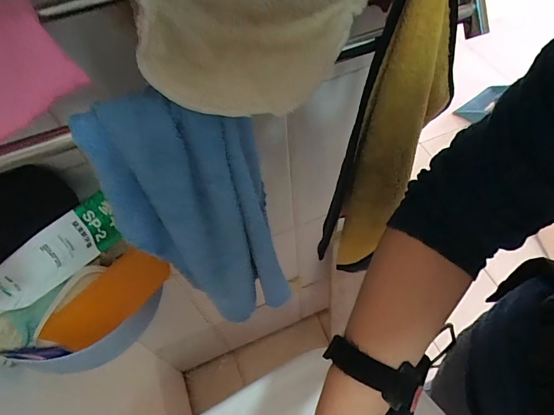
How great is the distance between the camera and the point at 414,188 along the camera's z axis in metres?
0.333

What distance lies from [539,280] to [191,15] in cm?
38.8

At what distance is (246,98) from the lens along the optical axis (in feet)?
0.869

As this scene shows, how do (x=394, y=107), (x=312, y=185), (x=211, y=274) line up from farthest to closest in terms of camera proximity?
(x=312, y=185) > (x=211, y=274) > (x=394, y=107)

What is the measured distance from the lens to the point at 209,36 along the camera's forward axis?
0.264 m

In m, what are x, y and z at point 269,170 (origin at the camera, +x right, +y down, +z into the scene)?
(-0.013, -0.061, 0.622)

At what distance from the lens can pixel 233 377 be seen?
120.7 cm

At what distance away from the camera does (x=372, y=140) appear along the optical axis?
1.183 ft

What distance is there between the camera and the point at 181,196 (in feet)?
1.006

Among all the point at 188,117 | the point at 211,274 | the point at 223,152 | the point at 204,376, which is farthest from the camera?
the point at 204,376

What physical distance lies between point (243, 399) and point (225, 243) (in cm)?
19.6

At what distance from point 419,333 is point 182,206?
219 mm

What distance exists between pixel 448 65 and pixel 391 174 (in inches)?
4.50

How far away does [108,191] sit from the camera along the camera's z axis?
10.76 inches

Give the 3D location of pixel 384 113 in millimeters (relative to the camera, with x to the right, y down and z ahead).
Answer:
(94, -82, 332)

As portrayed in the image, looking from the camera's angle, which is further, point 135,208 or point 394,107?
point 394,107

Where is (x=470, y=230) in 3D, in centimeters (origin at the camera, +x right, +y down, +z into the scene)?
(14.7, 1.7, 28.6)

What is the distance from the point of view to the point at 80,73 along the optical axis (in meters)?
0.238

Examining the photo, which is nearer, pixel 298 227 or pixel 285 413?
pixel 285 413

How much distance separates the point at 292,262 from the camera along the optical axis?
891 mm

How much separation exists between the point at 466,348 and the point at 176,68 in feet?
1.571

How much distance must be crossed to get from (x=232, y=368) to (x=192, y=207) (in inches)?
40.54
